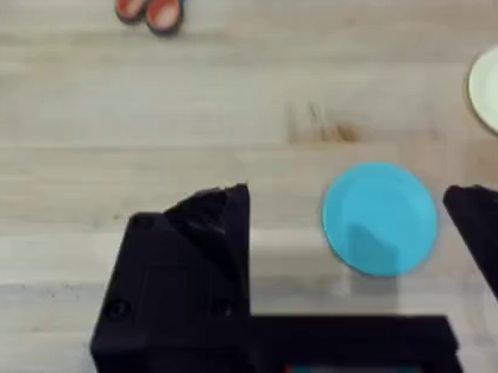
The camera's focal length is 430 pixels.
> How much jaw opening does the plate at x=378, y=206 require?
It measures about 11.4cm.
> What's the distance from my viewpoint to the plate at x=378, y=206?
Estimated at 44.0cm.
